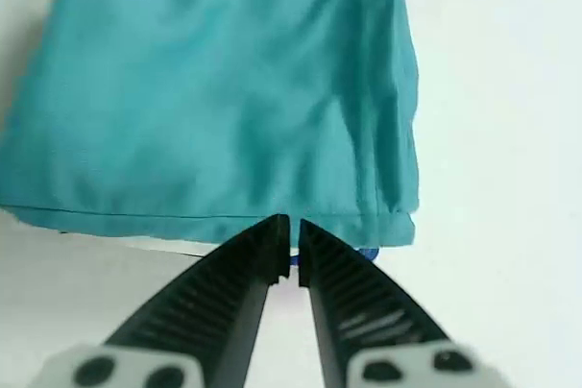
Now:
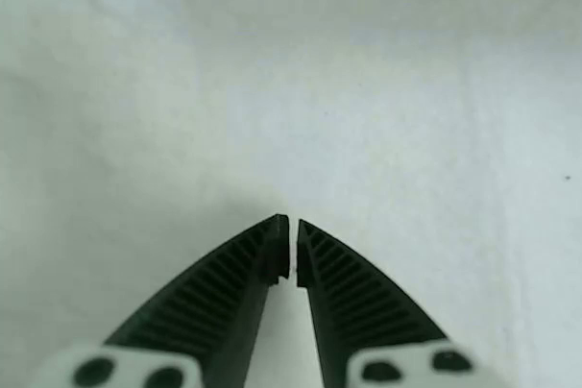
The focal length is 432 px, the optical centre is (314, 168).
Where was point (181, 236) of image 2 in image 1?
out of view
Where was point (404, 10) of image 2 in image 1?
[118, 290]
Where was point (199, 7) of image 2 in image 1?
out of view
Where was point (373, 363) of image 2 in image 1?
on the gripper
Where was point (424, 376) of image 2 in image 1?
on the gripper
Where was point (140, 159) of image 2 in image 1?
out of view
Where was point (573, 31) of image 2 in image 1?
hidden
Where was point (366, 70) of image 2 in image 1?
[84, 328]
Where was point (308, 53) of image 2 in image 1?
[46, 313]
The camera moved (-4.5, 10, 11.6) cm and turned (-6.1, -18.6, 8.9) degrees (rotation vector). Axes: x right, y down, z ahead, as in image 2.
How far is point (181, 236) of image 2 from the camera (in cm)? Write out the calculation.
Match in image 1: out of view, so can't triangulate
Depth ≈ 13.7 cm
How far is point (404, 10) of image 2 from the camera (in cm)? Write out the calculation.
Match in image 1: (118, 290)
Lens distortion: small
Without the rotation = (118, 290) rotated by (6.1, 18.6, -8.9) degrees = (288, 249)
Shift in y = 249 − 10 = 239 px
Pixels from centre = 249 − 168 = 81 px
Depth = (focal length × move down − pixels from centre × move ahead) ÷ shift = (432 × 10 − 81 × 11.6) ÷ 239 = (4320 − 939.6) ÷ 239 = 3380.4 ÷ 239 = 14.1 cm
